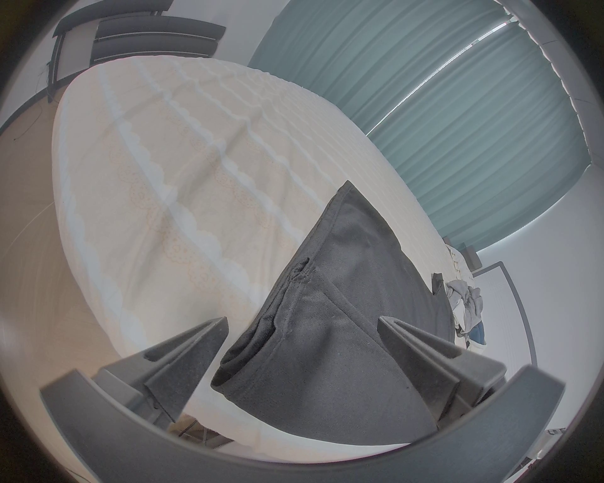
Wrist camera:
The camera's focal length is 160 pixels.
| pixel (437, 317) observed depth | 32.4cm |
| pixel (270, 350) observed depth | 9.9cm |
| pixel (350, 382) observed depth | 11.8cm |
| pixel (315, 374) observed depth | 10.7cm |
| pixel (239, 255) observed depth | 12.4cm |
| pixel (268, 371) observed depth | 9.3cm |
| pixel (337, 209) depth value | 23.0cm |
